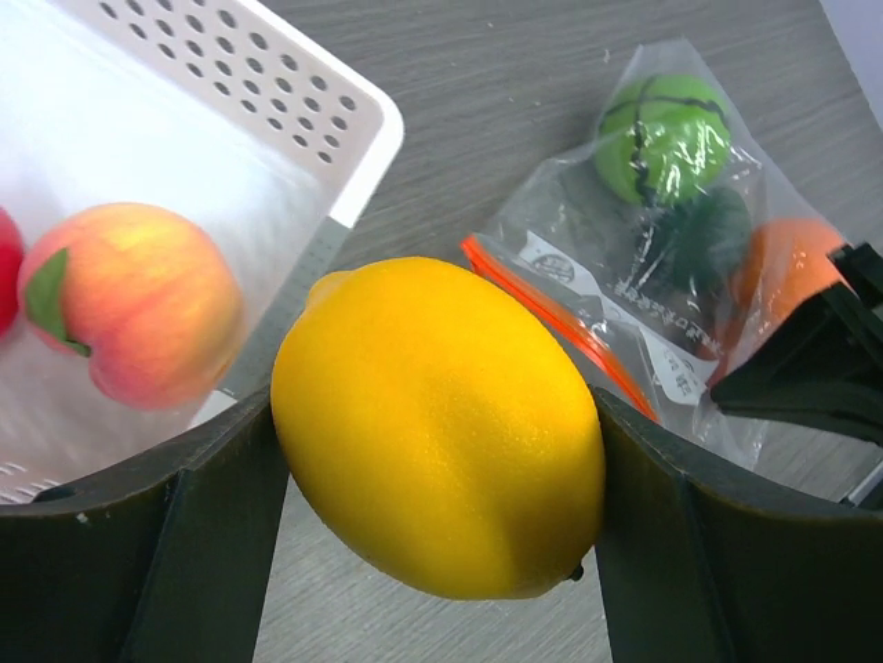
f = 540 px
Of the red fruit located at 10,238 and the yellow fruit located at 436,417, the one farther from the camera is the red fruit.
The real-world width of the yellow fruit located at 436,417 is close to 2.9 in.
